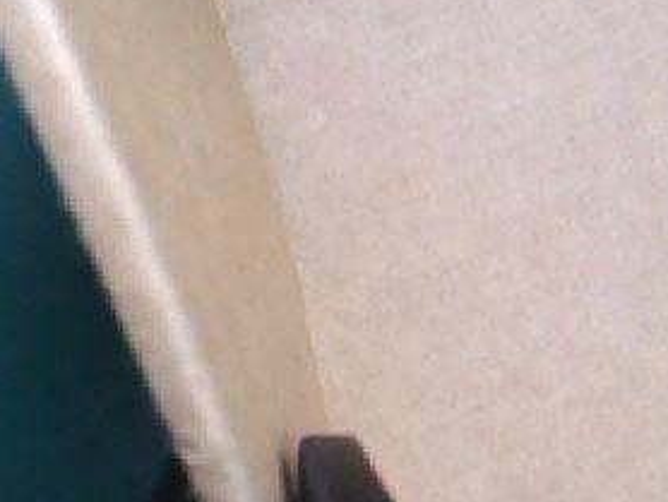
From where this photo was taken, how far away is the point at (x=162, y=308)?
That's 0.088 m.
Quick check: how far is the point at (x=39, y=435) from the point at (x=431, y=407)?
Straight line: 0.066 m.
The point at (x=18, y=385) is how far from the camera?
Depth: 0.196 m.
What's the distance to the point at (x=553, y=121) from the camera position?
Somewhere near 0.195 m.
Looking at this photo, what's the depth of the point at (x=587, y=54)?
I'd estimate 0.193 m.
